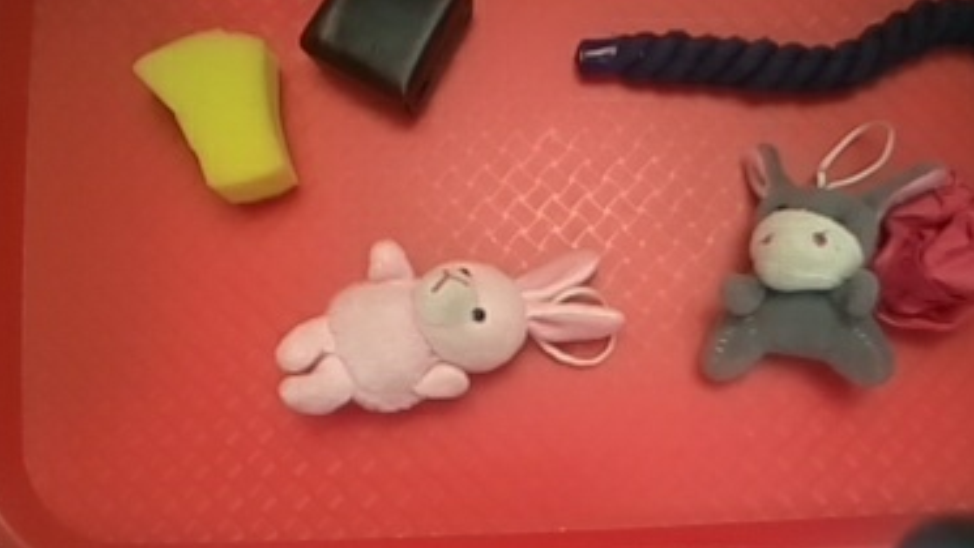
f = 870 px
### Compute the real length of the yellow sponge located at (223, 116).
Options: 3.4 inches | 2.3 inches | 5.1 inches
2.3 inches

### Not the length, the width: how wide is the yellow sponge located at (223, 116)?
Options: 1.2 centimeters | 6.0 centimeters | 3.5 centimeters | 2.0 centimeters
3.5 centimeters

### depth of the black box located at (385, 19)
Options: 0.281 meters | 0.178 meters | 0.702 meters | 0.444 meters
0.281 meters

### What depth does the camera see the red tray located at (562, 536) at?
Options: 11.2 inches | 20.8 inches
11.2 inches

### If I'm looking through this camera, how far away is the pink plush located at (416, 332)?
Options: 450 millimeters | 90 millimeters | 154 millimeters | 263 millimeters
263 millimeters

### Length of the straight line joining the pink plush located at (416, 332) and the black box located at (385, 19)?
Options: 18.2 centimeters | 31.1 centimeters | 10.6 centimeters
10.6 centimeters

